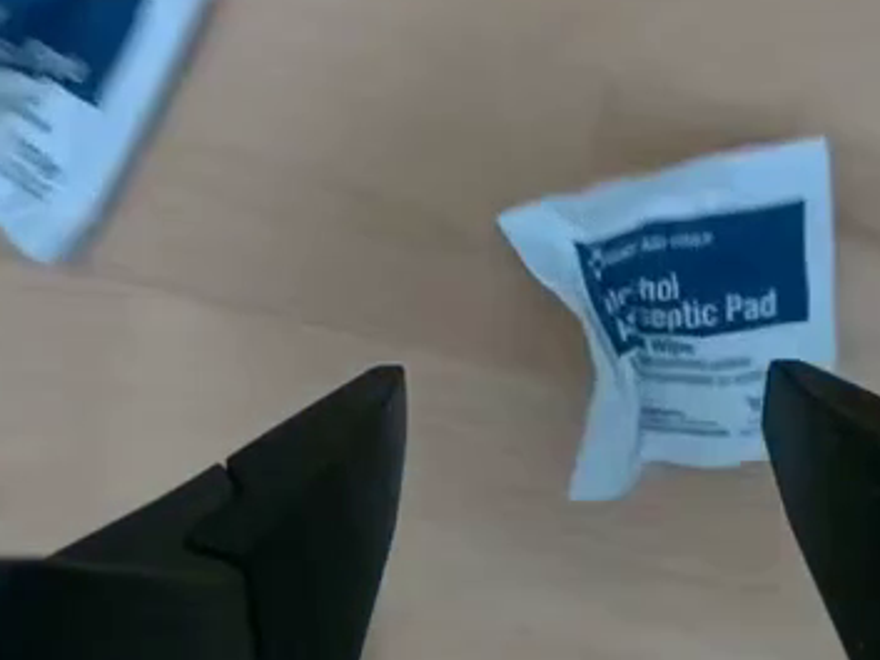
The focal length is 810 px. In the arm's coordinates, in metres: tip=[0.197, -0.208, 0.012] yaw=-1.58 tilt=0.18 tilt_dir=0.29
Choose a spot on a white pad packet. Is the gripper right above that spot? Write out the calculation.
White pad packet: at (701, 312)
Going straight down, the gripper lands at: (578, 356)
Offset right in the picture ≈ 0.018 m
Offset up in the picture ≈ 0.008 m
Picture right, in the arm's axes = (cos(yaw), sin(yaw)) = (cos(-1.58), sin(-1.58)) = (-0.009, -1.000)
Picture up, in the arm's axes = (-sin(yaw), cos(yaw)) = (1.000, -0.009)
Move = offset right × picture right + offset up × picture up = 0.018 × (-0.009, -1.000) + 0.008 × (1.000, -0.009) = (0.008, -0.018) m
Target = tip + move = (0.197, -0.208) + (0.008, -0.018) = (0.205, -0.226) m
Length of the move = √(0.008² + (-0.018)²) = 0.01970 m
Lined up (within 0.02 m)? 0.01970 < 0.02, so yes
